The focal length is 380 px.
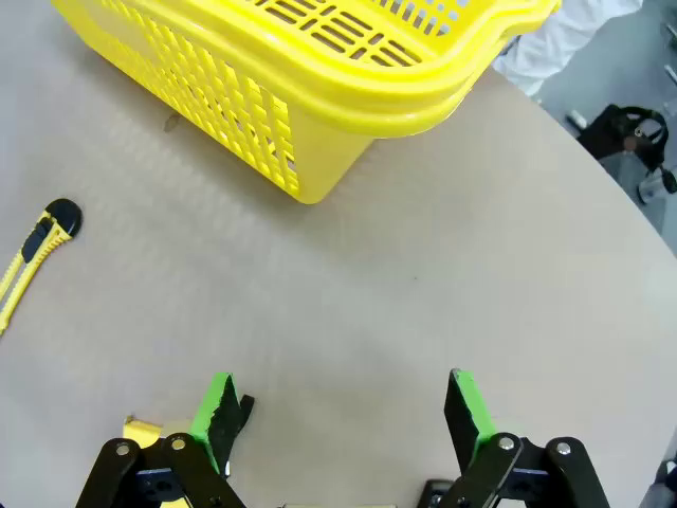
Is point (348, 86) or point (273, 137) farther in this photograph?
point (273, 137)

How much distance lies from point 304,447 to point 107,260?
0.187m

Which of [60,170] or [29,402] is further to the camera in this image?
[60,170]

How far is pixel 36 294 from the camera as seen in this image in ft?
0.735

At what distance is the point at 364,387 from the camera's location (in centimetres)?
24.7

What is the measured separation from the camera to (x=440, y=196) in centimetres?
28.1

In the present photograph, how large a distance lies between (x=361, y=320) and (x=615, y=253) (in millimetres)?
256

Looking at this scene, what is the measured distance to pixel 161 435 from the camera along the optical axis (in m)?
0.207

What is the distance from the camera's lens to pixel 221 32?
8.2 centimetres

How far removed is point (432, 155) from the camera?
0.940 ft

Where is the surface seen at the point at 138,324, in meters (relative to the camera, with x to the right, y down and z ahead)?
(-0.135, 0.042, 0.233)

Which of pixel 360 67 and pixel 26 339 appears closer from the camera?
pixel 360 67

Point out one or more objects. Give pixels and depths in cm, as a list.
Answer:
- tape measure (136, 430): 20.4 cm
- utility knife (32, 251): 21.9 cm

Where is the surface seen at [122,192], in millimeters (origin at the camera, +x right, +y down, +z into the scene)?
(-159, -51, 248)

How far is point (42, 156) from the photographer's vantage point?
243 mm

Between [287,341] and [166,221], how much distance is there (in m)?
0.118

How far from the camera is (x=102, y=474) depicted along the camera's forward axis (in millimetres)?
79

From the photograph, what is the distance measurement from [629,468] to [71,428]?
0.497m
